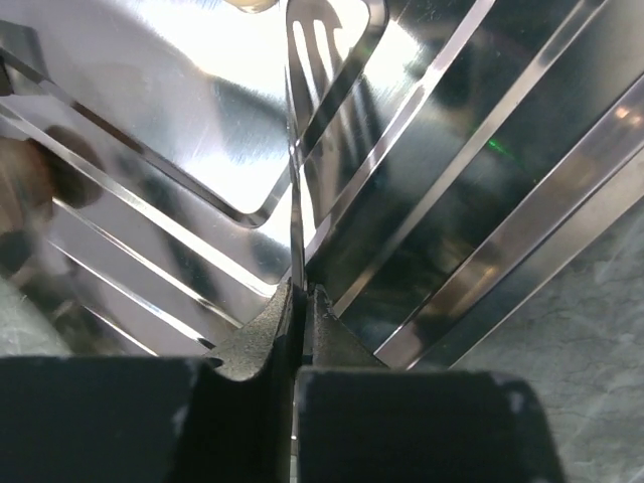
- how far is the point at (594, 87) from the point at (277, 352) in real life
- 11.1 centimetres
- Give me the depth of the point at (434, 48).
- 11.4 centimetres
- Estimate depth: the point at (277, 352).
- 8.2 centimetres
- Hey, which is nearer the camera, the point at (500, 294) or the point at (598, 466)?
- the point at (500, 294)
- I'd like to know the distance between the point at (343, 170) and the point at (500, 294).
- 6.7 centimetres
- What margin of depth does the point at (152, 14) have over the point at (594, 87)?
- 2.0 centimetres
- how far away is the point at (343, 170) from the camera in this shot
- 13.4 centimetres
